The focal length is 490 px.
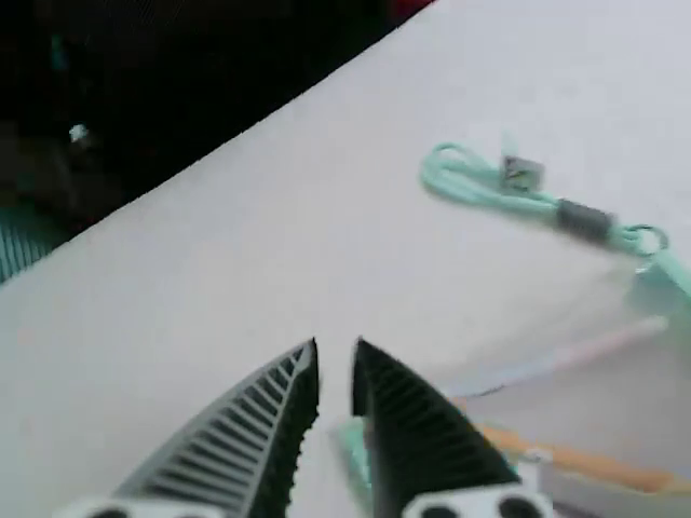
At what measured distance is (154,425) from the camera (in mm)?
351

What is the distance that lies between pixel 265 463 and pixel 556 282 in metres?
0.271

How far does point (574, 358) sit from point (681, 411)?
60 millimetres

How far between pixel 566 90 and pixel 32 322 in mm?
466

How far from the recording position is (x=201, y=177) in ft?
1.380

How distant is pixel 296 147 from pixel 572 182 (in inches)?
8.36

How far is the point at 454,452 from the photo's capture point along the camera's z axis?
8.9 centimetres

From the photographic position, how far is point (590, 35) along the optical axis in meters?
0.371

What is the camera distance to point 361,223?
36.4 cm

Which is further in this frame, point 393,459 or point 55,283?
point 55,283

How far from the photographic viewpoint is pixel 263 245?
38.0 cm

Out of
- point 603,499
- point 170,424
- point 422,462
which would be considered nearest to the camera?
point 422,462

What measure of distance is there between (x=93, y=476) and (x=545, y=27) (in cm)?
47.9

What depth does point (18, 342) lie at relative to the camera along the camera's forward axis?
412 mm

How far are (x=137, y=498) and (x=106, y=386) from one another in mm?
336

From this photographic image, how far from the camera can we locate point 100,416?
1.201 feet

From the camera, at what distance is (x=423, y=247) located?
13.54 inches

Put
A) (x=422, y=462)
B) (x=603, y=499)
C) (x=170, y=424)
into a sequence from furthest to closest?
(x=170, y=424), (x=603, y=499), (x=422, y=462)

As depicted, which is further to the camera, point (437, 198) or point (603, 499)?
point (437, 198)

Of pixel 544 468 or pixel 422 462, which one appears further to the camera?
pixel 544 468

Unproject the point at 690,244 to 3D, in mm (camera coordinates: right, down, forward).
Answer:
(212, -11, 300)

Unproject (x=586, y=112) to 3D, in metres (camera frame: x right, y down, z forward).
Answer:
(0.172, -0.106, 0.349)

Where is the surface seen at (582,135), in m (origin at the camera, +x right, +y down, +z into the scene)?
(0.166, -0.089, 0.344)
